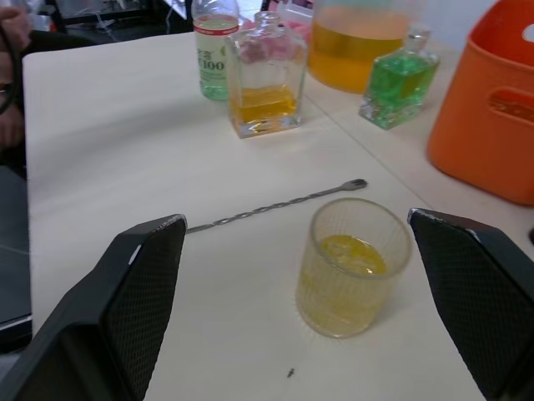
What's the minimum gripper opening that fits around the juice at (338, 302)? I need it in centimetres. Leave out the unit.
Answer: 6.2
Along the viewing direction, how far away is the juice at (338, 302)? I need it in centimetres. Leave out the unit.
Answer: 22.8
